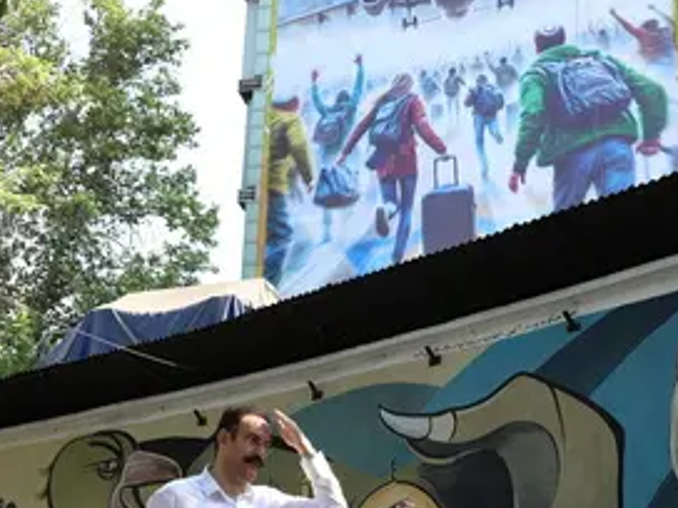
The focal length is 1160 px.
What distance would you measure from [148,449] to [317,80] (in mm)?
24047

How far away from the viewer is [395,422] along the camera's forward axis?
7.57 m

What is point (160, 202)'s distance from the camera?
82.5 ft

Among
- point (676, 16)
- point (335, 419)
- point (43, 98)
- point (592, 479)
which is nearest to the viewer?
point (592, 479)

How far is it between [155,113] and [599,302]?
1987cm

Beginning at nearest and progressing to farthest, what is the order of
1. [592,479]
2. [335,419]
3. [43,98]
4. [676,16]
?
[592,479], [335,419], [43,98], [676,16]

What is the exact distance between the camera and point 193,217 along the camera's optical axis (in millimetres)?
25509

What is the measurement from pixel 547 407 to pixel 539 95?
2343cm

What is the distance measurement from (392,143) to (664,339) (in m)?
24.8

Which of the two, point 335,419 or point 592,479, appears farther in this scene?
point 335,419

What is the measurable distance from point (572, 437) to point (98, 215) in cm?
1908

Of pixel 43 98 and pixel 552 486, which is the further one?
pixel 43 98

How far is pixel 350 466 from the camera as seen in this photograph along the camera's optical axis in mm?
7786

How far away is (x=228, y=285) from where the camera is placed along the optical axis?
52.8 feet

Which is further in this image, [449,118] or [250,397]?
[449,118]

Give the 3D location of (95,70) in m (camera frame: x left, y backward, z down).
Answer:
(5.24, -25.46, -3.97)

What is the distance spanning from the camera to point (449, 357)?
7.31m

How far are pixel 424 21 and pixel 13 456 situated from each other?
23.4 meters

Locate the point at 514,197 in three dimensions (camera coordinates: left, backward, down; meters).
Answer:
(-4.37, -28.71, -1.39)

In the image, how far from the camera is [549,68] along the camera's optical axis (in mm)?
29367

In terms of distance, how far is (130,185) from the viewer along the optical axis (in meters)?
25.2

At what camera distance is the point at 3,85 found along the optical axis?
22.5 m

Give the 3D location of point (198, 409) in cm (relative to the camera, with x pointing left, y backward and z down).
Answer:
(105, -894, 116)
